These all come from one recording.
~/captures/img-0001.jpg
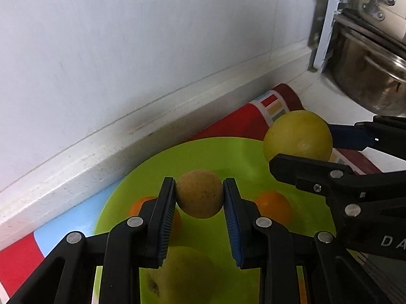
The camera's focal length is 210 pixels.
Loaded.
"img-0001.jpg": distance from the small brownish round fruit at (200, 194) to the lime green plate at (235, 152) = 103 millimetres.
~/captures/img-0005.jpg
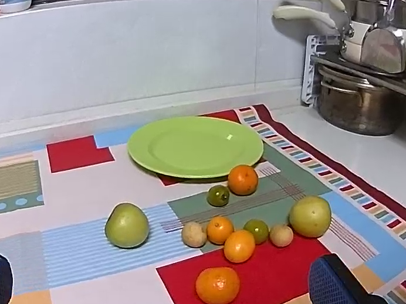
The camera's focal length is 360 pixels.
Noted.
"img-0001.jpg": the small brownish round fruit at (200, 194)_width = 26 millimetres.
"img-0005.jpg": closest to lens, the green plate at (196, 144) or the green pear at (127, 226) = The green pear.
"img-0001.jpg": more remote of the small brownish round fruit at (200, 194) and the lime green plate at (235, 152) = The lime green plate.
